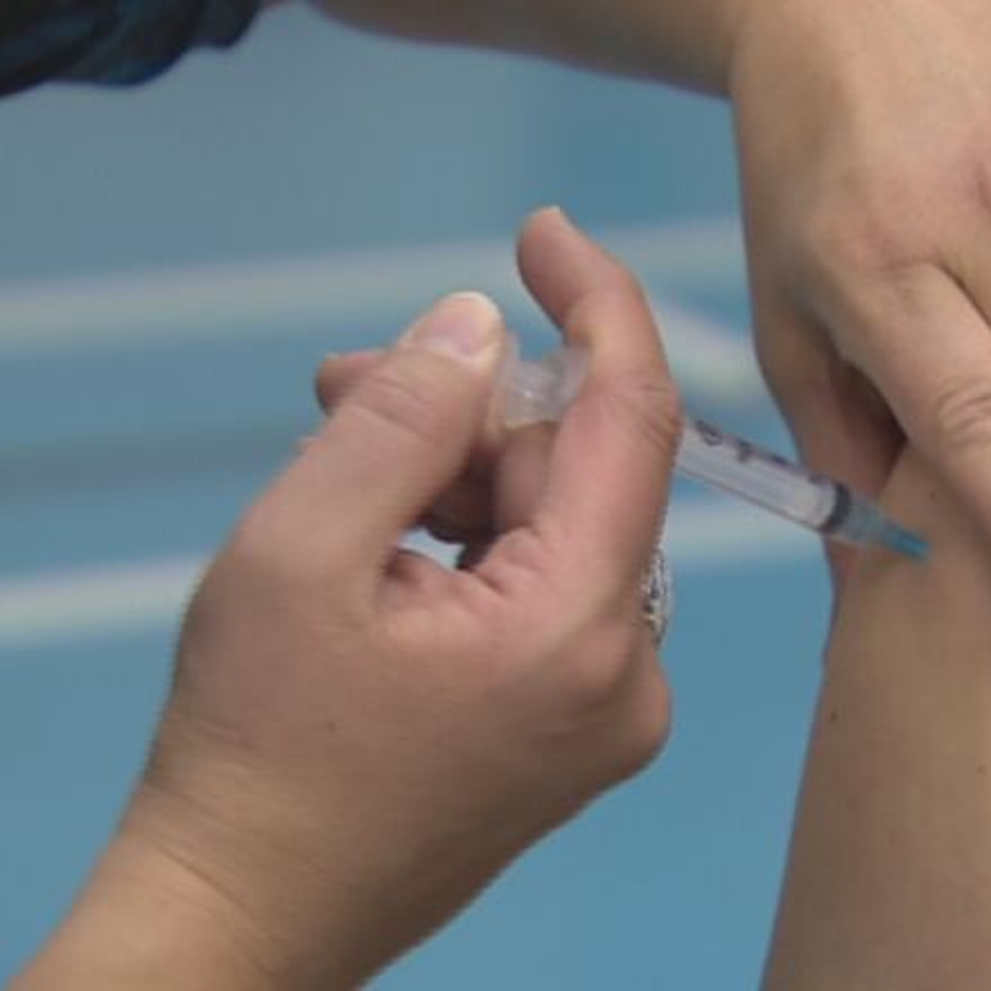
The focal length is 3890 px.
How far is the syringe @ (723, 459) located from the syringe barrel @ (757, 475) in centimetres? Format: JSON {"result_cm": 0.7}
